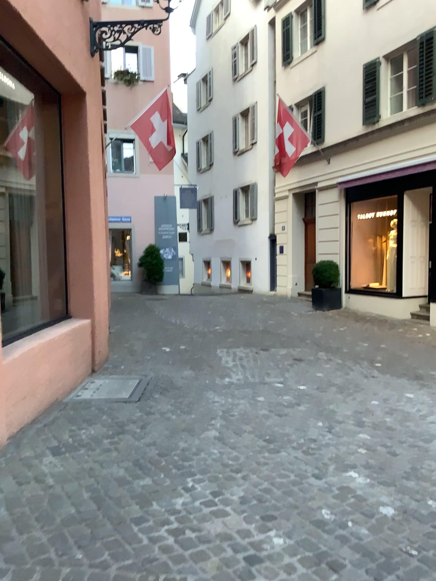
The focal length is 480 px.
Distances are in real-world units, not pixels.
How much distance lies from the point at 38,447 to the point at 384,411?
3.11 m

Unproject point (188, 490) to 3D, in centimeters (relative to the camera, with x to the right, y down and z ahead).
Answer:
(-16, 119, 278)

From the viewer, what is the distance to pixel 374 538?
2.39m

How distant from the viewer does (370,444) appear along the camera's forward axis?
12.2ft

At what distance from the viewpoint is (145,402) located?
4.48 m

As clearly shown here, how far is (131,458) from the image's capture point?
319 cm

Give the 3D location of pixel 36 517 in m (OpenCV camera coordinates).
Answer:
(-0.90, 1.16, 2.41)

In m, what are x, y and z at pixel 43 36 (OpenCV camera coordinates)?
(-1.53, -2.18, 4.27)

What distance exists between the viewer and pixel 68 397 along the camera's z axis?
4586 mm

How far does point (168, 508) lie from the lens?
101 inches

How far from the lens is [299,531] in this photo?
7.93ft

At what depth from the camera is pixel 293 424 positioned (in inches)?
159

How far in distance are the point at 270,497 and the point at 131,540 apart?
2.83ft

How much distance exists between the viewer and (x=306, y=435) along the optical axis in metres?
3.79

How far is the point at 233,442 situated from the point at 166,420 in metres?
0.70
